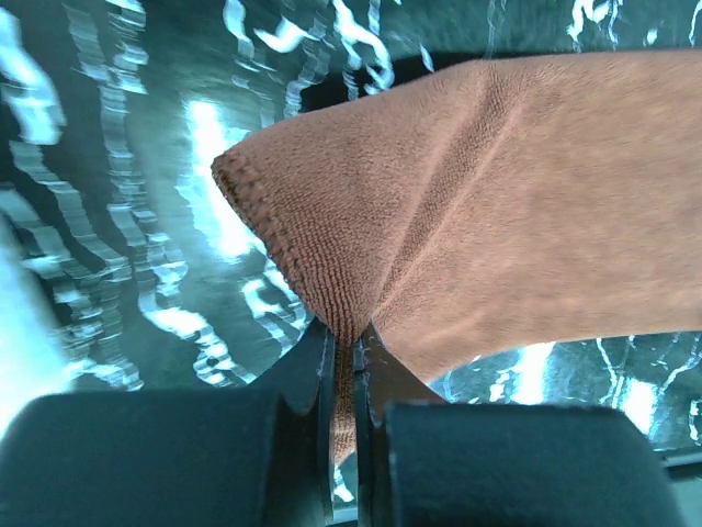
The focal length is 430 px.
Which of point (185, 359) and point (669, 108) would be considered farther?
point (185, 359)

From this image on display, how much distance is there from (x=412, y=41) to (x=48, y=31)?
148 mm

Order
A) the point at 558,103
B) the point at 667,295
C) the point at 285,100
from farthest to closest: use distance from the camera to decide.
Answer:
the point at 667,295, the point at 285,100, the point at 558,103

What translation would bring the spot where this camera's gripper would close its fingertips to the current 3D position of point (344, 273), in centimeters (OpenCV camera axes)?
(0.0, -1.8, -3.0)

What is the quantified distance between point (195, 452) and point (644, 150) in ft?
0.693

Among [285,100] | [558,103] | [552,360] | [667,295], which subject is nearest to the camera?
[558,103]

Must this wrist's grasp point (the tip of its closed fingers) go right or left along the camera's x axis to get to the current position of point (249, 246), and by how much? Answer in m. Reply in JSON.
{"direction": "left", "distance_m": 0.051}

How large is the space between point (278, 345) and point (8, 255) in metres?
0.142

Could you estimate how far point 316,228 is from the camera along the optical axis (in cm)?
11.0

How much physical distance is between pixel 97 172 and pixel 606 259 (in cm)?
24.4

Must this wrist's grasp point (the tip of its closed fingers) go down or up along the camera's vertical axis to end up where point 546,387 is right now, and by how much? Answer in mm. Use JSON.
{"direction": "down", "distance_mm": 61}

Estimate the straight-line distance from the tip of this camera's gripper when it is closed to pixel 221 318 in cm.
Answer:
11.4

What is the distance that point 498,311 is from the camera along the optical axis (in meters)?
0.203

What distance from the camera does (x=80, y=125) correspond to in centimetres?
18.6

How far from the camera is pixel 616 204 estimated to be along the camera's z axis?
0.628 feet

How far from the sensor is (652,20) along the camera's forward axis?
0.618 feet

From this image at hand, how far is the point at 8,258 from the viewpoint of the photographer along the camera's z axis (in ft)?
0.687

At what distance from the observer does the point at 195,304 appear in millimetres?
232

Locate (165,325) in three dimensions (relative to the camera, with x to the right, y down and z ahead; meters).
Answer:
(-0.104, 0.032, 0.235)

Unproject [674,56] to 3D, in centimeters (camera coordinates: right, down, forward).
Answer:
(14.2, -9.3, 18.7)

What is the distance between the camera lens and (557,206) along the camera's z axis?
0.185 meters

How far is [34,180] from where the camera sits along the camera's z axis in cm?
19.4

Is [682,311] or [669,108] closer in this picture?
[669,108]

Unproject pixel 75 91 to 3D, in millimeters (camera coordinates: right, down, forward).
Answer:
(-118, -75, 180)

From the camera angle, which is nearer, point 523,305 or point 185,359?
point 523,305

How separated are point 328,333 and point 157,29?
14.5 centimetres

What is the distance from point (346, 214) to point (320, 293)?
23mm
